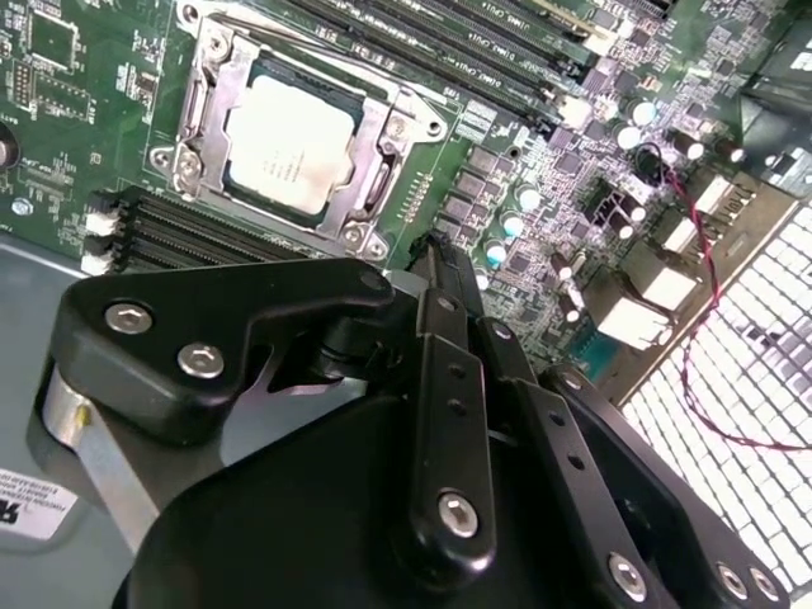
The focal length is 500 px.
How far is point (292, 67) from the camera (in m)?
0.179
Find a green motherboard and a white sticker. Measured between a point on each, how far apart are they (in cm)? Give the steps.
Green motherboard: pixel (475, 121), depth ≈ 19.0 cm
White sticker: pixel (34, 506), depth ≈ 14.4 cm
Gap across the image ≈ 18.5 cm
Depth gap = 19.0 - 14.4 = 4.6 cm
Straight-line distance = √(gap across the image² + depth gap²) = √(18.5² + 4.6²) = 19.1 cm
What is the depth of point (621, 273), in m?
0.214
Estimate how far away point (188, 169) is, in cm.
19.9
